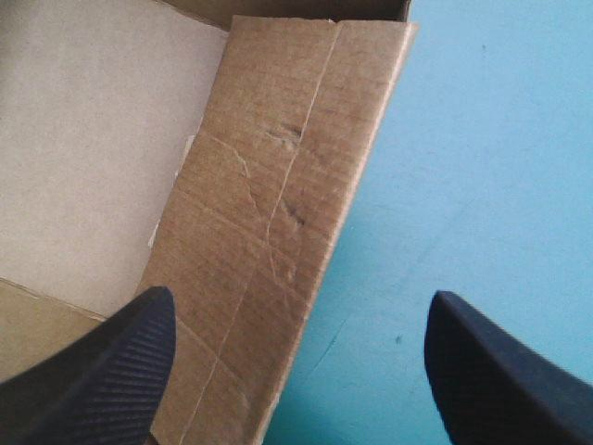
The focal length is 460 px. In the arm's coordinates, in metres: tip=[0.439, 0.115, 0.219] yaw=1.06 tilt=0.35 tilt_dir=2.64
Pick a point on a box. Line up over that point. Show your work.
Box: pixel (159, 198)
Going straight down, the gripper lands at: (299, 296)
Offset right in the picture: about -0.078 m
Offset up in the picture: about 0.029 m
Picture right, in the arm's axes = (cos(yaw), sin(yaw)) = (cos(1.06), sin(1.06)) = (0.489, 0.872)
Picture up, in the arm's axes = (-sin(yaw), cos(yaw)) = (-0.872, 0.489)
Move = offset right * picture right + offset up * picture up = -0.078 * (0.489, 0.872) + 0.029 * (-0.872, 0.489) = (-0.063, -0.054) m
Target = tip + move = (0.439, 0.115) + (-0.063, -0.054) = (0.376, 0.061) m
Distance to move = sqrt((-0.063)^2 + (-0.054)^2) = 0.083 m
Lined up before moving (within 0.02 m)? 0.083 >= 0.02, so no
